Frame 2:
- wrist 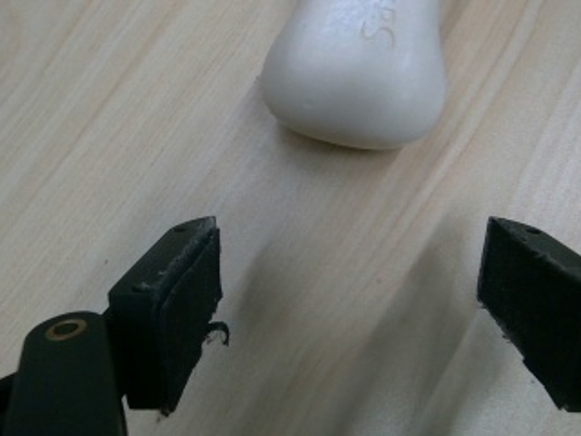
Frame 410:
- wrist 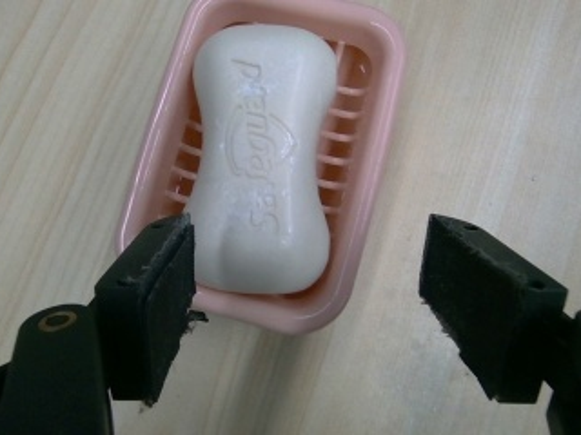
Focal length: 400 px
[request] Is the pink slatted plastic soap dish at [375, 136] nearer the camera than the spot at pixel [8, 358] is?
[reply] Yes
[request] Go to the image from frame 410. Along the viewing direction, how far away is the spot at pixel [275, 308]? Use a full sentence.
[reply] The camera is separated from the spot at pixel [275, 308] by 133 mm.
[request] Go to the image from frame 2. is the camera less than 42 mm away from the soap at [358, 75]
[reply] No
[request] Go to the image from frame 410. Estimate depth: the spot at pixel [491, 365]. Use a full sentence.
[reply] The spot at pixel [491, 365] lies at roughly 76 mm from the camera.
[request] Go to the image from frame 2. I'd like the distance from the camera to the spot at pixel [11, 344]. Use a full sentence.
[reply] Relative to the camera, the spot at pixel [11, 344] sits at a depth of 127 mm.
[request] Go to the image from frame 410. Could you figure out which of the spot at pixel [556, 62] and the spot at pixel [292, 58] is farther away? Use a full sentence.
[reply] Depth comparison of the spot at pixel [556, 62] and the spot at pixel [292, 58]: the farther is the spot at pixel [556, 62].
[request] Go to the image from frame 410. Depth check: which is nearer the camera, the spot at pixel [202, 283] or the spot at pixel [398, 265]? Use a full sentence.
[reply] Between the spot at pixel [202, 283] and the spot at pixel [398, 265], the one more in the foreground is the spot at pixel [202, 283].
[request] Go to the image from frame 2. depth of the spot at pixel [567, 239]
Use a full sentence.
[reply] From where the picture was taken, the spot at pixel [567, 239] is about 114 mm away.
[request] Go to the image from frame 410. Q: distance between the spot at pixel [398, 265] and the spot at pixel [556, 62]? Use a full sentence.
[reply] The direct distance between the spot at pixel [398, 265] and the spot at pixel [556, 62] works out to 114 mm.
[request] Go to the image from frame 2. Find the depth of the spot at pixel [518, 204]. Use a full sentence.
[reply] The spot at pixel [518, 204] sits 117 mm from the camera.
